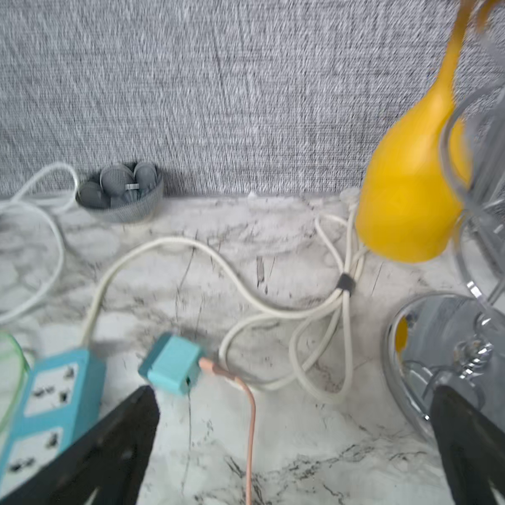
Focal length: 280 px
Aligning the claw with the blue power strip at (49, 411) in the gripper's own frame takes 7.8 inches left and 4.9 inches down.
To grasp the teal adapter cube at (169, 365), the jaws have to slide left.
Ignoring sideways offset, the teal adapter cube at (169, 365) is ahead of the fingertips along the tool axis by 4.7 inches.
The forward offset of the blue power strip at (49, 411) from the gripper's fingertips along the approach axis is 3.3 inches.
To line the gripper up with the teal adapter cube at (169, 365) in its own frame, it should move 4.5 inches left and 4.5 inches down.
